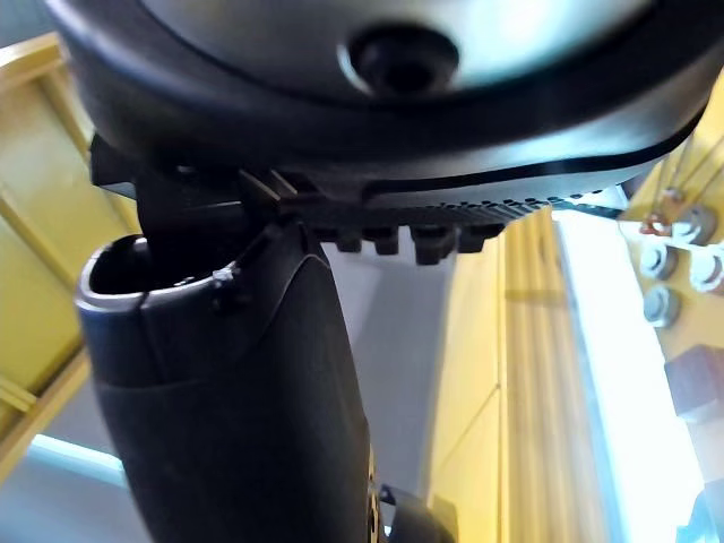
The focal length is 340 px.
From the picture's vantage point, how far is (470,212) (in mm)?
78

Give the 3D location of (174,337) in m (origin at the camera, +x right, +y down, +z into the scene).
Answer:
(-0.028, 0.009, 0.050)

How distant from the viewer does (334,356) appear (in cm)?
7.3

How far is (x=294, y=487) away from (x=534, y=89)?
75 millimetres

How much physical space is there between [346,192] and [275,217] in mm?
16

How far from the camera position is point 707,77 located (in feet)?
0.156

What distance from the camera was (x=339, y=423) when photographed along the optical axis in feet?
0.234

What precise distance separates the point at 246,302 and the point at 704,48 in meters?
0.073

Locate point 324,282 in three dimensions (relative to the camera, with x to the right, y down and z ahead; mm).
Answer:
(-10, 1, 75)

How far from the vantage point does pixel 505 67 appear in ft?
0.149

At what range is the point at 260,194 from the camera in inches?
2.60

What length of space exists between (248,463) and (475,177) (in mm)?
63

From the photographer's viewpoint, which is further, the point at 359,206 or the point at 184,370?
the point at 359,206

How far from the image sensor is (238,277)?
0.052 m

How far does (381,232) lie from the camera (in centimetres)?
9.5

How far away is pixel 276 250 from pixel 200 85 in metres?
0.027

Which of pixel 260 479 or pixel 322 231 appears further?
pixel 322 231

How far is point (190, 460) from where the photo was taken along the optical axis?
0.054m

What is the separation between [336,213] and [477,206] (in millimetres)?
31

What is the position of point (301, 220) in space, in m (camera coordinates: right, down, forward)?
(-0.014, -0.012, 0.072)

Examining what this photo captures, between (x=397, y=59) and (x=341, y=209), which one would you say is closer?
(x=397, y=59)
